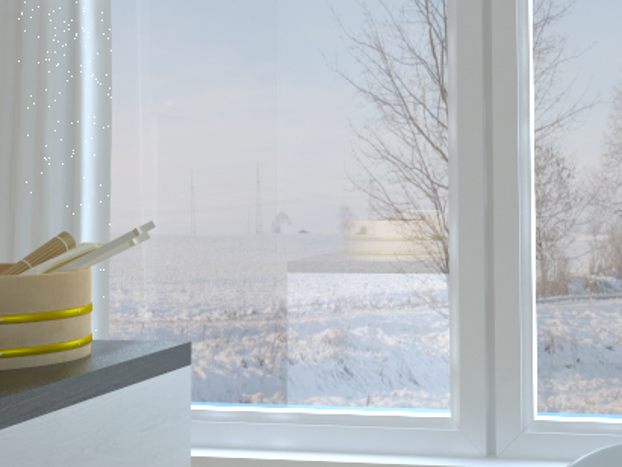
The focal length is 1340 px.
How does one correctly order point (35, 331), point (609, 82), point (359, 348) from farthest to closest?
1. point (359, 348)
2. point (609, 82)
3. point (35, 331)

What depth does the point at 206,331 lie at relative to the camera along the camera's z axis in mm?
3581

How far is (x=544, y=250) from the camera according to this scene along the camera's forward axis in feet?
10.8

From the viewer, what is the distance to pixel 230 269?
3.55 m

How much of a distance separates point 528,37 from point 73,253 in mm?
1438

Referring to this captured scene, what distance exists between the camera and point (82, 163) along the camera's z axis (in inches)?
137

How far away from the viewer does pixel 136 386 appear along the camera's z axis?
2176 millimetres

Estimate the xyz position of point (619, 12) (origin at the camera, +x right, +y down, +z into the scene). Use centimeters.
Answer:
(76, -54, 321)

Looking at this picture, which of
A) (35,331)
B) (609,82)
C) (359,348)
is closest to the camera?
(35,331)

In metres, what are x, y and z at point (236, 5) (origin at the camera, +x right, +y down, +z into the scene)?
(-0.20, -0.60, 3.52)

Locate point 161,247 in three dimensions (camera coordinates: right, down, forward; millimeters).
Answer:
(-391, 32, 3612)

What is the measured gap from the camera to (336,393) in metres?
3.48

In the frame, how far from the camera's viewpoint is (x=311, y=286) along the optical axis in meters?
3.49

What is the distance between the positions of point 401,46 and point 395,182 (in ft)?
1.14

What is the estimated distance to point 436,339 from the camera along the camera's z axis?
11.1ft

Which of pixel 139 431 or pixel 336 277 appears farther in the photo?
pixel 336 277

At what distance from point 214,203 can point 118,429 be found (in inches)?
58.7

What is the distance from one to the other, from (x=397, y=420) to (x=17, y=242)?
1062mm

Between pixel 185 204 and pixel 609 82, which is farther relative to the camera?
pixel 185 204

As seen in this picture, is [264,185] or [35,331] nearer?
[35,331]

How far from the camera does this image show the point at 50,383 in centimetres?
192

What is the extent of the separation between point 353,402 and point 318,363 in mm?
133

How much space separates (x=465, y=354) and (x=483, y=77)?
688mm
